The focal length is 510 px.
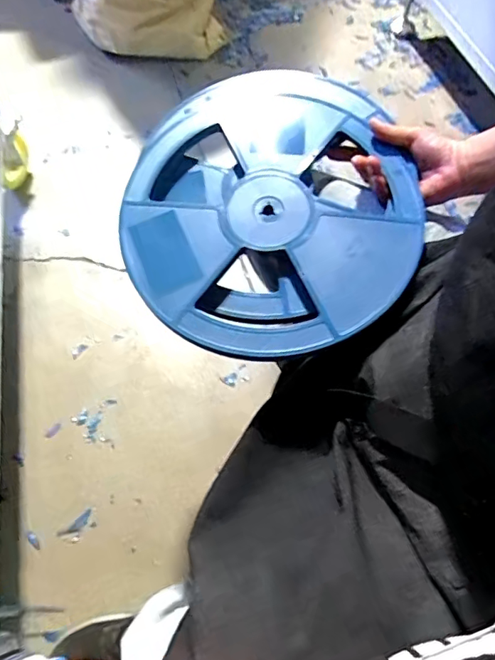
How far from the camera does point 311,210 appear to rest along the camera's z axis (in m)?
0.544

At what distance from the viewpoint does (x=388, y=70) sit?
1317 mm

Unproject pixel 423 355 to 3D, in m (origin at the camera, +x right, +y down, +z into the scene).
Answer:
(0.150, 0.021, 0.436)

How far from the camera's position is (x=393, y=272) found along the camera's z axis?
0.512m

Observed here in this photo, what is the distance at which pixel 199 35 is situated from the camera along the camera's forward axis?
1.242 metres

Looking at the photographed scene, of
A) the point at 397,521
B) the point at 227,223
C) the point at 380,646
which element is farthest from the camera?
the point at 227,223

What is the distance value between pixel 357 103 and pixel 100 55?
912 mm

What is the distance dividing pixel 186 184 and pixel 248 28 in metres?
0.988

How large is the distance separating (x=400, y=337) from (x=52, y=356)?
0.650 m

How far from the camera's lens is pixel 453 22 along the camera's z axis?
127.9 centimetres

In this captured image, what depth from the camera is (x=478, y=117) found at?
1.247 meters

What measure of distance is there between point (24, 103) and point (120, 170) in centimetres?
22.9

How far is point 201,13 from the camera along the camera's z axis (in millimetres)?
1208

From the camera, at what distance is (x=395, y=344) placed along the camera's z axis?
1.610 ft

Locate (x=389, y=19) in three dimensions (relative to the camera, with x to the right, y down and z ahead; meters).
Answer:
(0.383, -0.839, 1.386)

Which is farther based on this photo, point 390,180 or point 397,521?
point 390,180

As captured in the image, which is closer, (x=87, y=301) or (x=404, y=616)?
(x=404, y=616)

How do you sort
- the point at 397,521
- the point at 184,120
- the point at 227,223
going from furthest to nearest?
the point at 184,120 → the point at 227,223 → the point at 397,521

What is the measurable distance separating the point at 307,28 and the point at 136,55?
0.461 meters

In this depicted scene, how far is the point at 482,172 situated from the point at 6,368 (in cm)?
77.3

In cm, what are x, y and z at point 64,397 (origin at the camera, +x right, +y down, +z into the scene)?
(-31.7, 11.6, 88.7)

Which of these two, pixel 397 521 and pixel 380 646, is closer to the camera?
pixel 380 646

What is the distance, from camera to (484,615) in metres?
0.347
